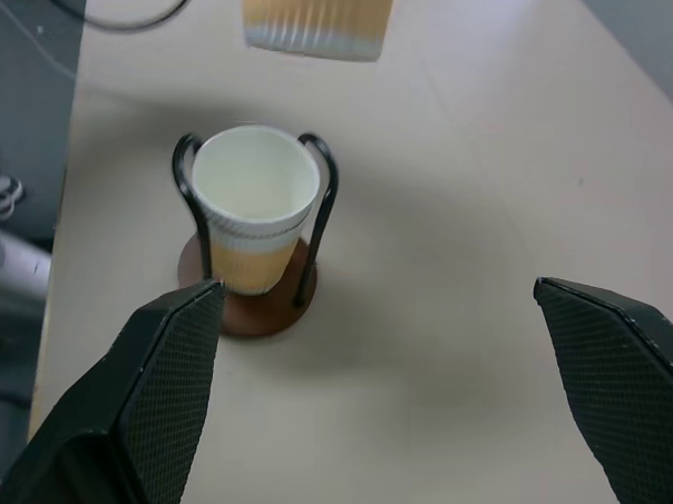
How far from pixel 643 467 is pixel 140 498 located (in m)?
0.075

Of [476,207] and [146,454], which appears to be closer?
[146,454]

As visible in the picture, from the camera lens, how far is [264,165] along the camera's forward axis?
0.261m

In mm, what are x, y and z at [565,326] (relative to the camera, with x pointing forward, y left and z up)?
(92, -48, -16)

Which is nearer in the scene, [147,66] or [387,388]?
[387,388]

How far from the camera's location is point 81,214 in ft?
1.108

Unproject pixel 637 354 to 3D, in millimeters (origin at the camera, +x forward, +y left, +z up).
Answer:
(69, -47, -16)

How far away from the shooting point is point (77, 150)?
36.9 cm

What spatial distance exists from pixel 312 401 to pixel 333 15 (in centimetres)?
23.4

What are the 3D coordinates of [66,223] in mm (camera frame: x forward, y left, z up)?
(331, 204, 22)

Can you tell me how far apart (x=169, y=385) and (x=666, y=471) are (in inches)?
2.95

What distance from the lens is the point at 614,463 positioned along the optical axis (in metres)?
0.076

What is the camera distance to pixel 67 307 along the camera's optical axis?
29.8 centimetres

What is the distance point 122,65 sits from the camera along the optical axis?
429 mm

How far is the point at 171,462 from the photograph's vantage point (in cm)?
7.0

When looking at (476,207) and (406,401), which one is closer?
(406,401)

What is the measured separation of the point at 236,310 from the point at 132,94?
0.249 meters

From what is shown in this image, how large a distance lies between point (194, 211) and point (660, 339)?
7.05 inches

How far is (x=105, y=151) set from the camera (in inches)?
14.72

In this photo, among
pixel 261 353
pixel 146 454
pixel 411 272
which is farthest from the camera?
pixel 411 272

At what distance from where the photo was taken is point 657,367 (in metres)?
0.065

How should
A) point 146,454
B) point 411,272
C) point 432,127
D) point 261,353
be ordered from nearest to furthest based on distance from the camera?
point 146,454 → point 261,353 → point 411,272 → point 432,127

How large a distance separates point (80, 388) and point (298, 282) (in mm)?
275
